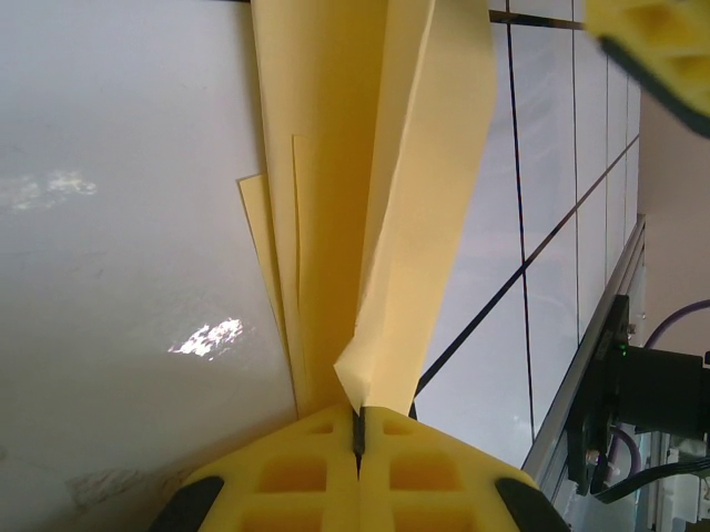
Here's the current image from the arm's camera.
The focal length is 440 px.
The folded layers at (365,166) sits 98mm from the camera.
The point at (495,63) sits 153mm from the camera.
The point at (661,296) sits 599mm from the camera.
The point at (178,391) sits 69mm from the camera.
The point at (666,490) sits 1101mm from the camera.
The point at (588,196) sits 293mm from the camera.
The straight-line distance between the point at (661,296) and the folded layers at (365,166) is 659mm.
